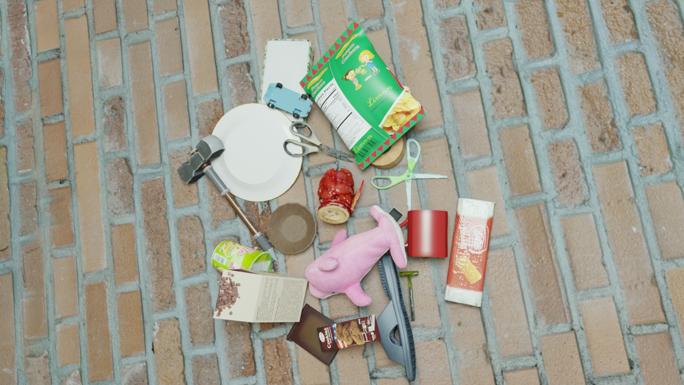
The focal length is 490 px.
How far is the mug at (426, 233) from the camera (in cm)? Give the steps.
Edge pixels: (399, 225), (447, 225)
True size parallel to the image plane ≈ 10.2 cm
Apparent size = 447 − 399 = 48 px
Distance = focal length × true size ÷ apparent size = 490 × 10.2 ÷ 48 = 104.1 cm
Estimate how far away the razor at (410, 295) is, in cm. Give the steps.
Edge pixels: (411, 270), (411, 321)
True size parallel to the image plane ≈ 10.8 cm
Apparent size = 321 − 270 = 51 px
Distance = focal length × true size ÷ apparent size = 490 × 10.8 ÷ 51 = 103.8 cm
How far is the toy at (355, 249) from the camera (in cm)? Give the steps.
Edge pixels: (391, 216), (315, 297)
True size parallel to the image plane ≈ 23.1 cm
Apparent size = √((391 − 315)² + (297 − 216)²) = 111 px
Distance = focal length × true size ÷ apparent size = 490 × 23.1 ÷ 111 = 102.0 cm
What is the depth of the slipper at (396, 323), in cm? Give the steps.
Edge pixels: (386, 253), (410, 381)
True size parallel to the image plane ≈ 27.3 cm
Apparent size = √((410 − 386)² + (381 − 253)²) = 130 px
Distance = focal length × true size ÷ apparent size = 490 × 27.3 ÷ 130 = 102.9 cm
